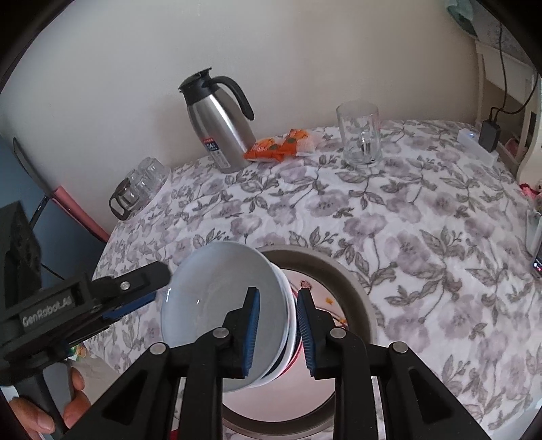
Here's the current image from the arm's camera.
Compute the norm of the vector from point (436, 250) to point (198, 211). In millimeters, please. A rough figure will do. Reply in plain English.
The actual distance between point (436, 250) and point (198, 211) is close to 487 mm.

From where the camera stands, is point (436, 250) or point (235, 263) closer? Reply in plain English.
Looking at point (436, 250) and point (235, 263), the camera sits closer to point (235, 263).

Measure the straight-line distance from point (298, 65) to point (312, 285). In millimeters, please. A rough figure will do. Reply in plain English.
The distance from point (298, 65) to point (312, 285) is 510 mm.

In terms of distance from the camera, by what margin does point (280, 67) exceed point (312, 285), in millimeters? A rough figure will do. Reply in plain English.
The camera's distance to point (280, 67) is greater than its distance to point (312, 285) by 168 mm.

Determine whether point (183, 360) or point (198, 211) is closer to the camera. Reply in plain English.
Of the two, point (183, 360) and point (198, 211), the one nearest the camera is point (183, 360).

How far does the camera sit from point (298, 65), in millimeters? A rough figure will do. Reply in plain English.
The picture puts point (298, 65) at a depth of 384 mm.

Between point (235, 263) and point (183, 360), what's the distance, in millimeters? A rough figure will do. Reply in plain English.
Taking depth into account, point (235, 263) and point (183, 360) are 92 mm apart.

